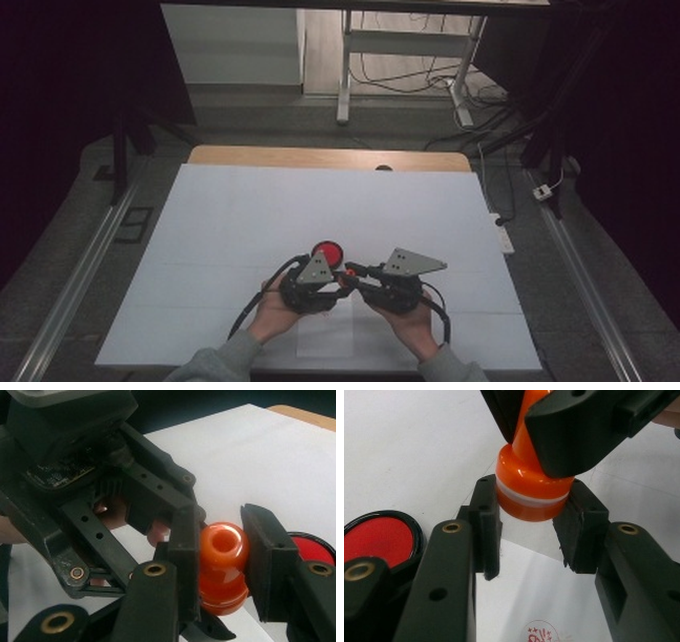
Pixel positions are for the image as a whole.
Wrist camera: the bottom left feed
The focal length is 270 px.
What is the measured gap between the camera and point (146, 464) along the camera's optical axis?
152 millimetres

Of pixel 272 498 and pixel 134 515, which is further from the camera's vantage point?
pixel 272 498

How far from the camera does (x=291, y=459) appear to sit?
36.6cm

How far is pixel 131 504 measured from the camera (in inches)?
6.00

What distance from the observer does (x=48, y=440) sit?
0.331ft

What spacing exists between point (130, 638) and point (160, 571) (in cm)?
1.9

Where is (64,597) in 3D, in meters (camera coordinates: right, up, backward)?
(-0.088, -0.071, -0.242)

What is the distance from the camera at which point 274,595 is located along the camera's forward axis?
70 mm

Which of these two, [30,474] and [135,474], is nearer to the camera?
[30,474]

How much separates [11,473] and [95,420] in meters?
0.043

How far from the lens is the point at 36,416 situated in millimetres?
98

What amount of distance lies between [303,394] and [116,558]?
126.0 cm

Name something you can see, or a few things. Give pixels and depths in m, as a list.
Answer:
- orange stamp (221, 568): 0.087 m

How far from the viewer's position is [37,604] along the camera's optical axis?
9.51 inches

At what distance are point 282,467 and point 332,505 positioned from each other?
9.9 cm

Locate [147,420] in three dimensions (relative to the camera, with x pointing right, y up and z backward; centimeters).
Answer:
(-4.5, 21.8, -61.4)

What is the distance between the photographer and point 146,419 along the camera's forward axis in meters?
0.612
